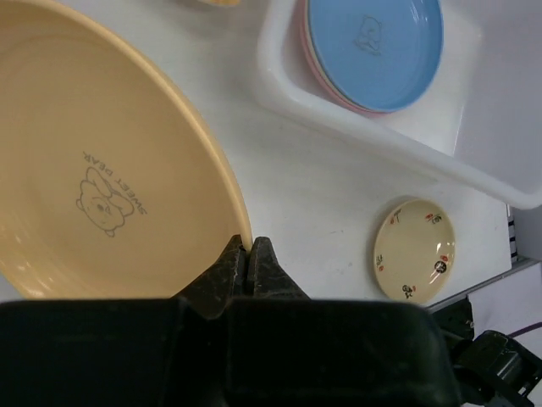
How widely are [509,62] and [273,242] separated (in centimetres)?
41.6

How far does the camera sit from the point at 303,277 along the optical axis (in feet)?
1.38

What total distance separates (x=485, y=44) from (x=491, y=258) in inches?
13.42

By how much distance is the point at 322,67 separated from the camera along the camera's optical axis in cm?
35.0

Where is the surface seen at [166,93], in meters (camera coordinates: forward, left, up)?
(0.135, 0.040, 0.046)

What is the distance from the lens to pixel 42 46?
0.484ft

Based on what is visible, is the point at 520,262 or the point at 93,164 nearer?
the point at 93,164

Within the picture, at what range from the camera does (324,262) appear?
0.43 metres

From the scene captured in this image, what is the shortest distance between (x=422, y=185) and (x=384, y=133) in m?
0.23

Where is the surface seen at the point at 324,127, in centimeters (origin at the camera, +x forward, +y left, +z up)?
(28.9, -5.2, 6.9)

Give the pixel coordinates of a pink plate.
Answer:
(309, 68)

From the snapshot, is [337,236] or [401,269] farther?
[401,269]

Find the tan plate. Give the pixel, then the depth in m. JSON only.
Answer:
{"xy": [102, 170], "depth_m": 0.176}

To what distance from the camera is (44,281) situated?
0.660 feet

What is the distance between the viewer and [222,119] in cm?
36.9

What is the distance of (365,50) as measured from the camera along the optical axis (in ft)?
1.32

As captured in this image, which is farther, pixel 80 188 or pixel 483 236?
pixel 483 236

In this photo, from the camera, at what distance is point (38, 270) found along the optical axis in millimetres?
201

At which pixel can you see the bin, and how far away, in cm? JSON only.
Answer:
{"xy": [339, 110], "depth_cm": 28.5}
